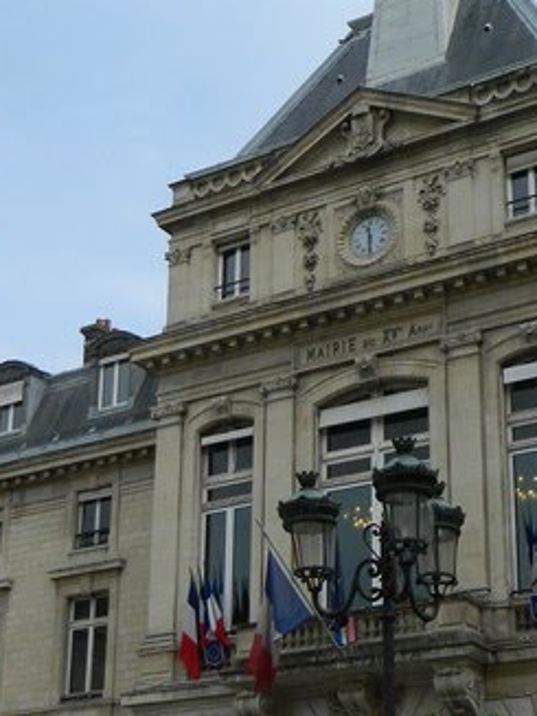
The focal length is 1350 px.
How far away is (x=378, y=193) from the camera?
25.8m

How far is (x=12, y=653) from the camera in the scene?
101 ft

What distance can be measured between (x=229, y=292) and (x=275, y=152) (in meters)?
2.88

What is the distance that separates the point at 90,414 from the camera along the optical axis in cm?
3276

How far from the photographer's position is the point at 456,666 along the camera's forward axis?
66.0 feet

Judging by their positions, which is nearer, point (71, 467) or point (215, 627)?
point (215, 627)

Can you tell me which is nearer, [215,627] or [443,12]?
[215,627]

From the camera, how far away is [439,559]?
11.3 m

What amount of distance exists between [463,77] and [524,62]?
1595mm

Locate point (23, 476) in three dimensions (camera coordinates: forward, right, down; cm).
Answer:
(3192, -568, 277)

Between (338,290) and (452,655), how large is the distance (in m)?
7.67

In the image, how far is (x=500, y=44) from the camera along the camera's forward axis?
89.2 ft

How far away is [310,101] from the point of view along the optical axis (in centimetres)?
3003

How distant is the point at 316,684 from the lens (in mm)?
21843

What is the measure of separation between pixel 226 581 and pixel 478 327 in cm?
647

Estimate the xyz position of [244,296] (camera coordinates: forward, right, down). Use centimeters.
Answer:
(2710, -45, -117)

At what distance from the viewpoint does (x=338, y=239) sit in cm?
2598

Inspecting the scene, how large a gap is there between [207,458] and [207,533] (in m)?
1.57

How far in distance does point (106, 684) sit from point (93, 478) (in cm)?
486

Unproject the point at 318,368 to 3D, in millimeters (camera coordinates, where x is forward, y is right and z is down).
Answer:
(25071, 931, 209)

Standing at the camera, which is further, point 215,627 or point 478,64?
point 478,64
